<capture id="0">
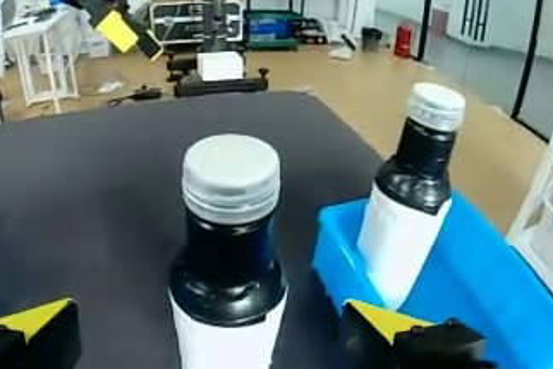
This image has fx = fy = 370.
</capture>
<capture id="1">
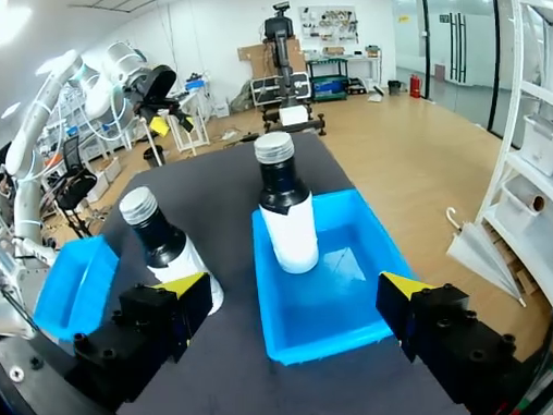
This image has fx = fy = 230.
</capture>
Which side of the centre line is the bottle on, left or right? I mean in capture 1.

left

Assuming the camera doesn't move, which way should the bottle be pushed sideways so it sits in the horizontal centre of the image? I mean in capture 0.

left

